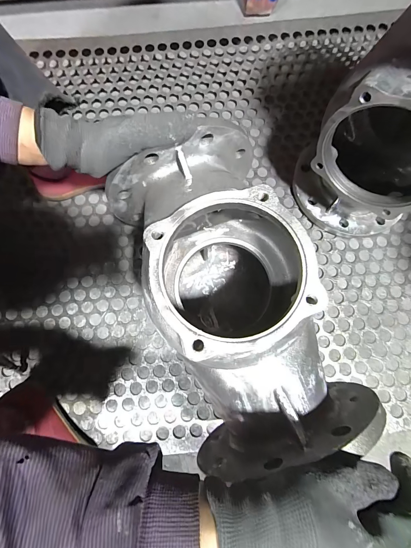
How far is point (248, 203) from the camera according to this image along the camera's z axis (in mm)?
280

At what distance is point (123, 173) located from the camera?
0.317 meters

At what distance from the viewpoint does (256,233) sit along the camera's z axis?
14.70 inches

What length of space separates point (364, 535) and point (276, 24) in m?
0.831

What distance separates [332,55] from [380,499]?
773 mm

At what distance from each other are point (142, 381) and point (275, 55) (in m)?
0.734

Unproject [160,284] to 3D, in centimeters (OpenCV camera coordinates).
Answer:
(-4.4, 1.0, 25.9)

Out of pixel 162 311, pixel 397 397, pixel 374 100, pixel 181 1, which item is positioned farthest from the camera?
pixel 181 1

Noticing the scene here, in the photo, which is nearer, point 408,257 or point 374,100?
point 374,100

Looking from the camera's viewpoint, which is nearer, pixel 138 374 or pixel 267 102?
pixel 138 374

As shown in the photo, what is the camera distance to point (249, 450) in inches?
10.79

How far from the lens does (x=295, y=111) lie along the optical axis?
566 mm

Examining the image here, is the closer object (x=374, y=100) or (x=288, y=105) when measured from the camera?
(x=374, y=100)

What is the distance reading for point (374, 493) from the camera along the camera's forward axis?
0.196 meters

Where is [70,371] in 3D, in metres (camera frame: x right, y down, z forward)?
(-0.229, 0.166, 0.454)

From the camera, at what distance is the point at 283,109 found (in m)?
0.563

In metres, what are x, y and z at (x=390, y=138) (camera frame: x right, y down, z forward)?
(0.298, -0.219, 0.432)

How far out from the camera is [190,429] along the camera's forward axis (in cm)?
43.0

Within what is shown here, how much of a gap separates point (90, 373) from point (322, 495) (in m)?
0.387

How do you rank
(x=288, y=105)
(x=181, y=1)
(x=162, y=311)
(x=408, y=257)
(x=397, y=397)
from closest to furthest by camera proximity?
(x=162, y=311) → (x=397, y=397) → (x=408, y=257) → (x=288, y=105) → (x=181, y=1)

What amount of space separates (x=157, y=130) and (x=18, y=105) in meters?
0.131

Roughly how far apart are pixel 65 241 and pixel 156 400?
1.085 ft

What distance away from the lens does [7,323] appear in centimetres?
46.9
